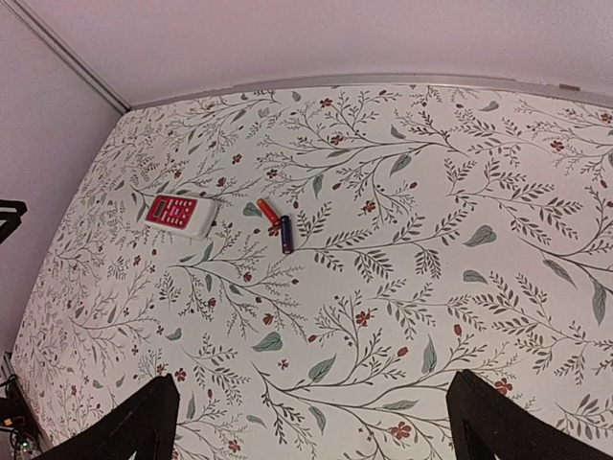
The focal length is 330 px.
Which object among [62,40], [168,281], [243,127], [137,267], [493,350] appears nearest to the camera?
[493,350]

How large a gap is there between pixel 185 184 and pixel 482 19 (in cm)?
46.1

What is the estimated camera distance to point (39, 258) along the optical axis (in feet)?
2.048

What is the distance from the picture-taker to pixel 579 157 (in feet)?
0.834

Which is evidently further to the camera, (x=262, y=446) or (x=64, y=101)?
(x=64, y=101)

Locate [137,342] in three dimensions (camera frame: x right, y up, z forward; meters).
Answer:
(-0.225, -0.150, 0.374)

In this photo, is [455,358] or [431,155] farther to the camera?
[431,155]

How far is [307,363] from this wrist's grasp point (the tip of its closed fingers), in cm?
20.3

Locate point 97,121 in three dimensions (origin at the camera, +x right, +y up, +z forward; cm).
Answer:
(-56.2, 28.6, 71.7)

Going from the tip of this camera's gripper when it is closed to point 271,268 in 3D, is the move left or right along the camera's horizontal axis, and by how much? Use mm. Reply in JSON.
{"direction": "left", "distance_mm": 40}

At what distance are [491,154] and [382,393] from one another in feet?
0.840

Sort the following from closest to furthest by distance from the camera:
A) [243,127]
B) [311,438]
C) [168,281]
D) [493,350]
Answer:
[493,350] → [311,438] → [168,281] → [243,127]

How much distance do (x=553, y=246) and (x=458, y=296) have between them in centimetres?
10.2

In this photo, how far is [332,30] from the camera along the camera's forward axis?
0.388 m

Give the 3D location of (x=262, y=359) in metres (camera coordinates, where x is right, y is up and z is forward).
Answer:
(-0.044, -0.128, 0.301)

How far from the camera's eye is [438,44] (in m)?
0.348

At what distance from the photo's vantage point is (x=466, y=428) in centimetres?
7.9

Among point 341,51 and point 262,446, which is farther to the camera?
point 341,51

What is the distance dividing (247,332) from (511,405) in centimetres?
28.8

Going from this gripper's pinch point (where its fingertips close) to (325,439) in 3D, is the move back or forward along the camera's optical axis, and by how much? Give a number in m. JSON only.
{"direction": "forward", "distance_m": 0.152}

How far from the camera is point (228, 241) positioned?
0.384 m

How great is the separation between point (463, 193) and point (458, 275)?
84mm

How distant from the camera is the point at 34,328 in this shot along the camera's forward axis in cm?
50.9

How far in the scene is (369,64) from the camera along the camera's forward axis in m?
0.421

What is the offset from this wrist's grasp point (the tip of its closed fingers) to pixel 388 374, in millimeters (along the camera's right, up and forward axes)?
(67, -70, 159)

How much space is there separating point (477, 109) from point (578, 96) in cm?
14.5

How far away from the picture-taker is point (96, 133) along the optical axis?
0.722 m
